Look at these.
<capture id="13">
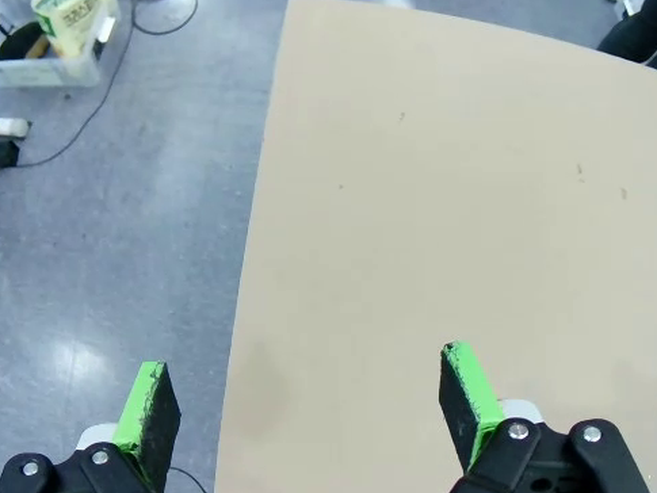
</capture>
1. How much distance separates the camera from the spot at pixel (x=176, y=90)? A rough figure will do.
About 57 in.
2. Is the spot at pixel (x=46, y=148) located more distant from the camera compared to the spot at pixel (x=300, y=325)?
Yep.
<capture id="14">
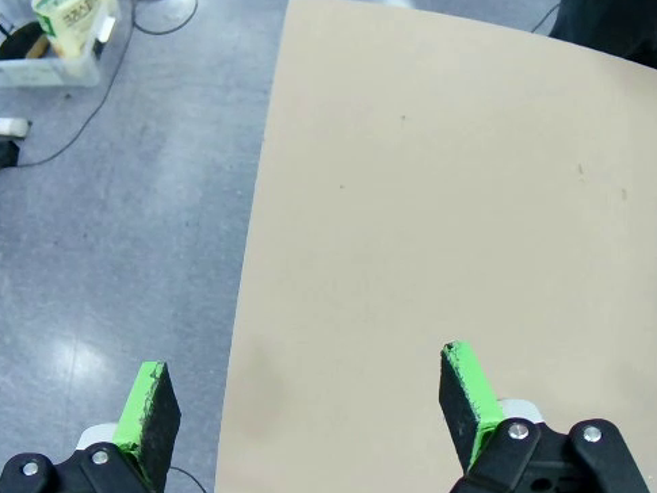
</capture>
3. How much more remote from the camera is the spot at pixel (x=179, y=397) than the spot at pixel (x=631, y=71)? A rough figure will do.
About 28 in.
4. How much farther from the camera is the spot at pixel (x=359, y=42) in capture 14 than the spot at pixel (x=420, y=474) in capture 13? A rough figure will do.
4 in.
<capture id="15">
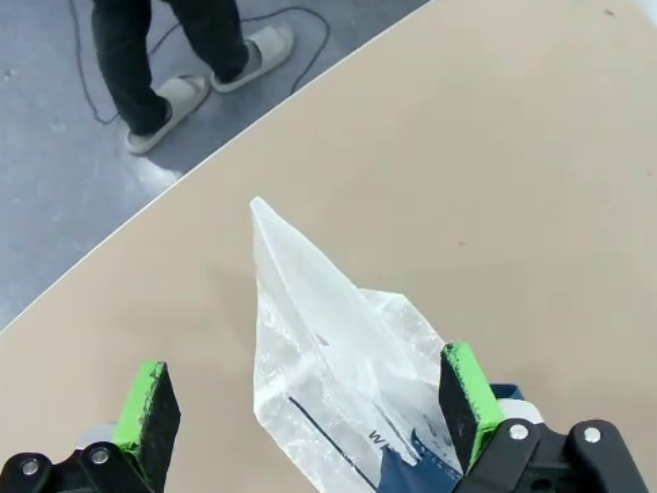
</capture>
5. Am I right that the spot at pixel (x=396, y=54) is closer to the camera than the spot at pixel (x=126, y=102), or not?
Yep.
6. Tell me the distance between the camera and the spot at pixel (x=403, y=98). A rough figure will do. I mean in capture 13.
About 18 in.
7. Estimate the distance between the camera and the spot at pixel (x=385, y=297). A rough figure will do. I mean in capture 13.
About 16 in.
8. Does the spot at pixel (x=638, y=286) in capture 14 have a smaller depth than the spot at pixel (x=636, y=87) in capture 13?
Yep.
